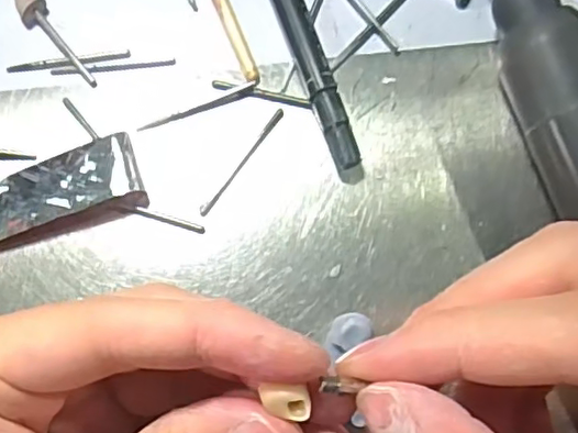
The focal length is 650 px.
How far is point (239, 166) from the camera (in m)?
0.217
